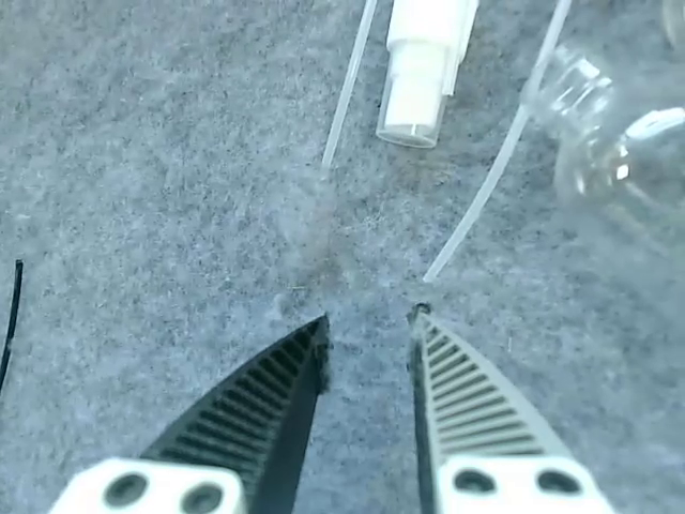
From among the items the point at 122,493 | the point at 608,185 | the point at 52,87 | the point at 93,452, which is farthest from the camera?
the point at 52,87

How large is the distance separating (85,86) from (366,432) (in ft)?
0.573

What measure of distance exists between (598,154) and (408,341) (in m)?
0.071

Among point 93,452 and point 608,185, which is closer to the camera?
point 608,185

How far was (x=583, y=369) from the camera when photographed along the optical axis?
12.3 centimetres

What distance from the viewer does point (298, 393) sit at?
109 mm

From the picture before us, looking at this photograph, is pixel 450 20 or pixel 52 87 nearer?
pixel 450 20

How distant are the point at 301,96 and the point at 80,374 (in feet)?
0.444

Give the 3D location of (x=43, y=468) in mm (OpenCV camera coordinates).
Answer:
(-119, 85, 193)

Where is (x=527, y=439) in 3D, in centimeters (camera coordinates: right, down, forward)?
(3.2, 3.2, 8.4)

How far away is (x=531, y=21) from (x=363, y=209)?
69 mm

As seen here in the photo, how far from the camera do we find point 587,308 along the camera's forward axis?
12.4 cm

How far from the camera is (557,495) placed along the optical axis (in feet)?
0.234

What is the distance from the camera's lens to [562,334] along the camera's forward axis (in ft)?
0.411

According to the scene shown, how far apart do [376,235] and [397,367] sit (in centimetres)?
4.0

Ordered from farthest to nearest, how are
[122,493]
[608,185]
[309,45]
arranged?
[309,45]
[608,185]
[122,493]

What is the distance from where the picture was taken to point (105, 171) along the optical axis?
0.626 feet

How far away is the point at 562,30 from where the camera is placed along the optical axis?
0.427ft

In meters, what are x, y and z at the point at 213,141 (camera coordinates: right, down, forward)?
(-0.046, -0.040, 0.172)

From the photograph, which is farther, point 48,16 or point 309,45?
point 48,16

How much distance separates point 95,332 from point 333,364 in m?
0.100

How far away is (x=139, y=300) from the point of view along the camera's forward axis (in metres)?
0.180

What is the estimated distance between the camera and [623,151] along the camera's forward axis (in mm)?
123
